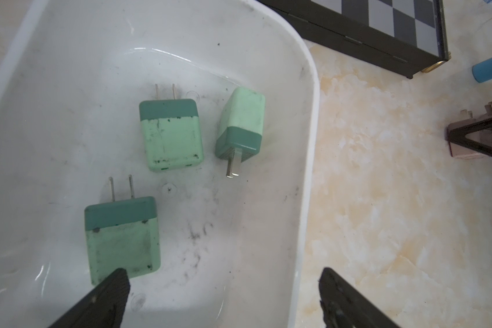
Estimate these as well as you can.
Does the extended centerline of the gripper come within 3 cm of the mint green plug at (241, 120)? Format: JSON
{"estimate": false}
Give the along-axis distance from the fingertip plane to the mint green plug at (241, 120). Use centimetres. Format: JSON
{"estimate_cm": 7.6}
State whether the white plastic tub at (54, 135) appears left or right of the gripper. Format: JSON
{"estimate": "left"}
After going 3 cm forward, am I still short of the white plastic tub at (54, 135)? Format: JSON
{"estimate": true}
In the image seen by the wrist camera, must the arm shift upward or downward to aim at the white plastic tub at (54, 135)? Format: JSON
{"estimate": "up"}
